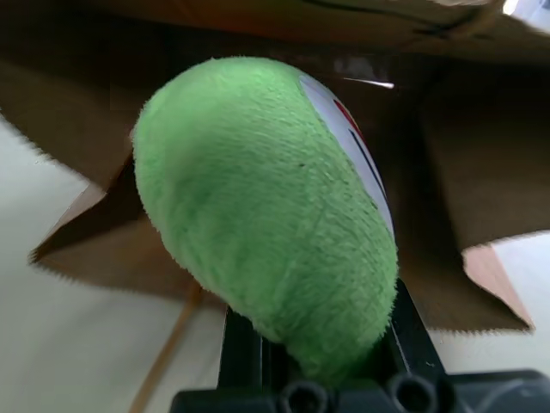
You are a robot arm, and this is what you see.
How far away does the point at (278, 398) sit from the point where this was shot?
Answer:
0.052 meters
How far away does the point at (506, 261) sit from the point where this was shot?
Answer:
0.174 meters
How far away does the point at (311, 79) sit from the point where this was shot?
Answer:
0.073 meters
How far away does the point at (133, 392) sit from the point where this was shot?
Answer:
0.128 meters
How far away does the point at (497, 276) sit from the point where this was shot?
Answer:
0.165 meters
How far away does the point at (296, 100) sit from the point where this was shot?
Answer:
0.064 meters
